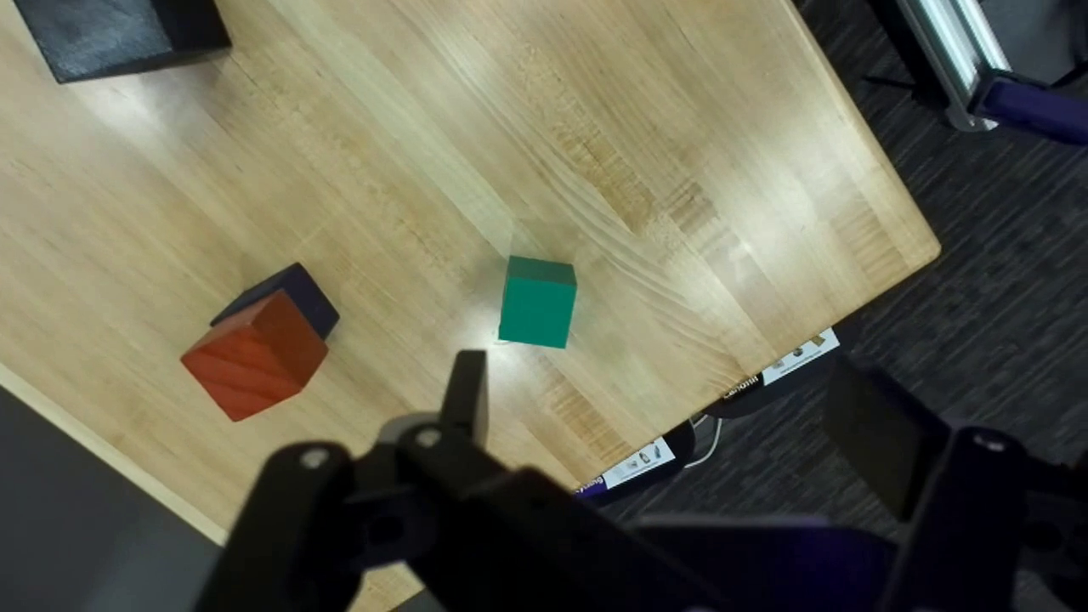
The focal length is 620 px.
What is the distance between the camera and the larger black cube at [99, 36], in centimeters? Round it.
The depth is 31 centimeters.
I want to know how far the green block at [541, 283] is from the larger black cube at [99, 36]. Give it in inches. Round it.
roughly 10 inches
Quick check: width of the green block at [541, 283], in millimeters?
About 44 millimeters, judging by the image.
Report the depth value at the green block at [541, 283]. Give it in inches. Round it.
Approximately 15 inches.
